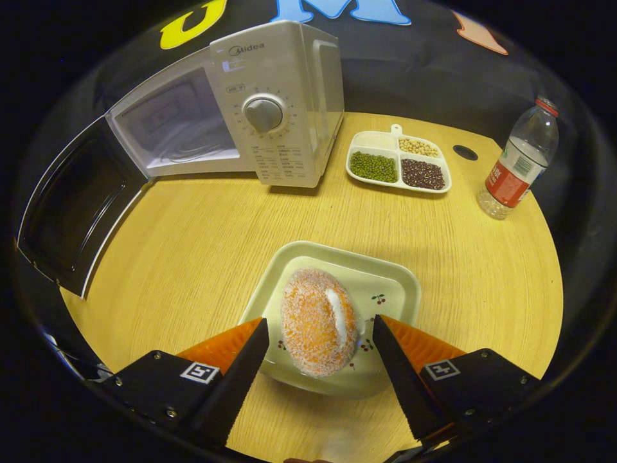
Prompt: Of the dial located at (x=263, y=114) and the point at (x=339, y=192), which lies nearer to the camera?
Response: The dial located at (x=263, y=114).

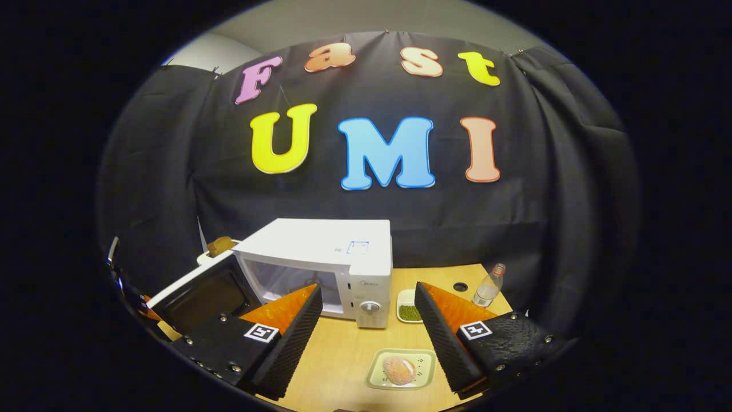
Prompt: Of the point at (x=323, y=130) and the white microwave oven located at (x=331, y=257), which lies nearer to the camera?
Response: The white microwave oven located at (x=331, y=257).

